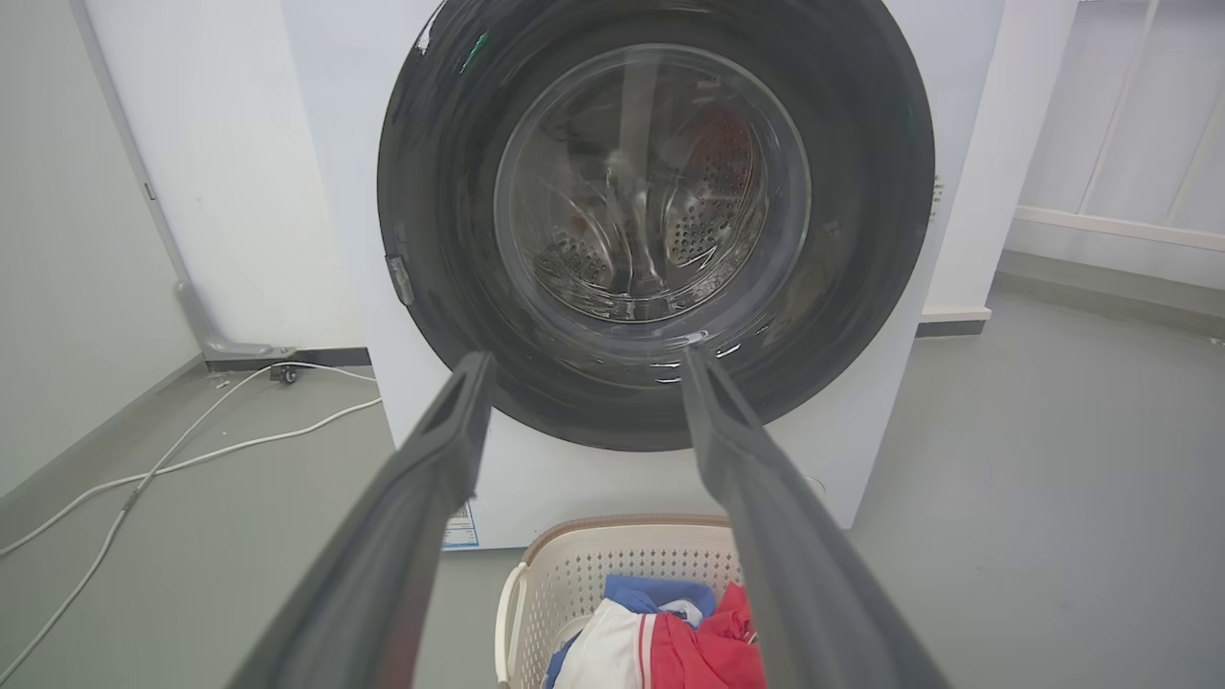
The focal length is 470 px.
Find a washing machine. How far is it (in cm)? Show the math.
Pixel: (639, 178)
Endpoints: (350, 274), (930, 274)
Apparent size = 930 - 350 = 580 px
Actual size ~ 59.6 cm
Depth = focal length * actual size / apparent size = 470 * 59.6 / 580 = 48.3 cm
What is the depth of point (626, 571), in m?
0.568
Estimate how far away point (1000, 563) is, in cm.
64.1
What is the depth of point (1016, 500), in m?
0.736
